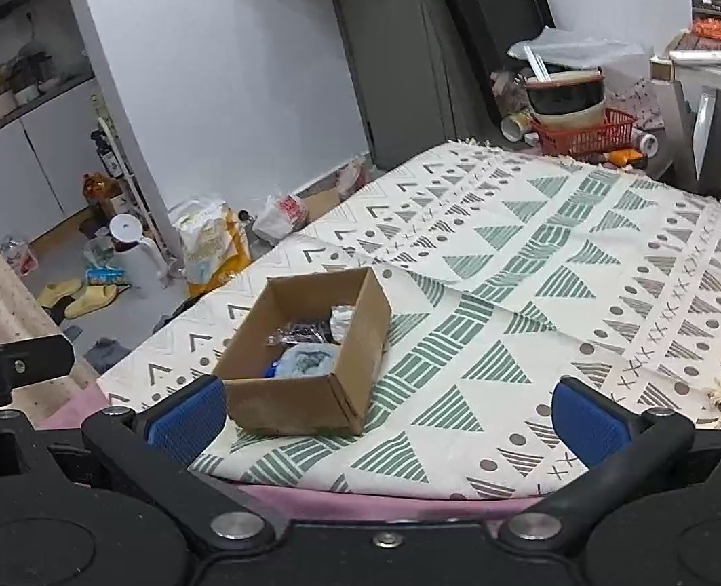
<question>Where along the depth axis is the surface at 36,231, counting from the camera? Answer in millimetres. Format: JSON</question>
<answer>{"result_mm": 2424}</answer>
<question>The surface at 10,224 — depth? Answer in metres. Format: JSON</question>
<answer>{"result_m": 2.299}</answer>
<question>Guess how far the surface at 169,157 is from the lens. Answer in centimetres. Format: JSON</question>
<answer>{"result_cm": 162.6}</answer>
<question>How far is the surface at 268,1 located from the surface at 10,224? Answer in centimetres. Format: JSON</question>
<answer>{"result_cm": 187.6}</answer>
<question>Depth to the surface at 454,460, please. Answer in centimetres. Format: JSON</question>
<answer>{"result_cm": 48.6}</answer>
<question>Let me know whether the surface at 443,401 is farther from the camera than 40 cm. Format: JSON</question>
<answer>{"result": true}</answer>
